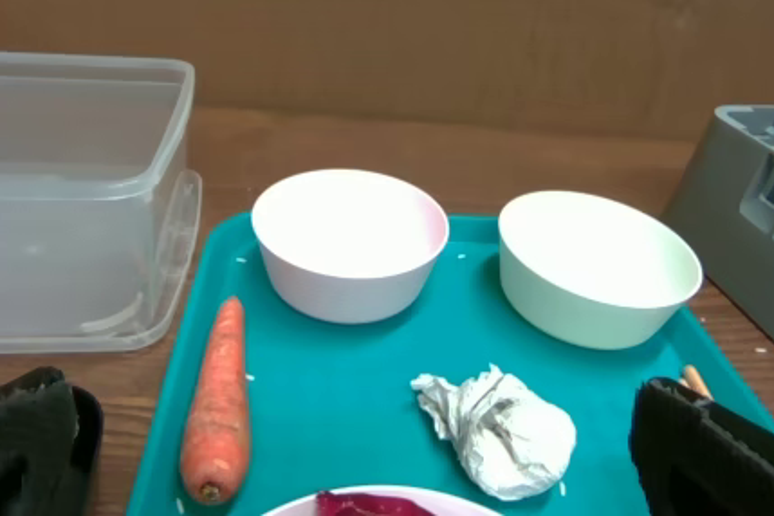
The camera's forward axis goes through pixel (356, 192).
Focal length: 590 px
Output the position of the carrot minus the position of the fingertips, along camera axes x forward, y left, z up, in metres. (0.140, 0.055, -0.068)
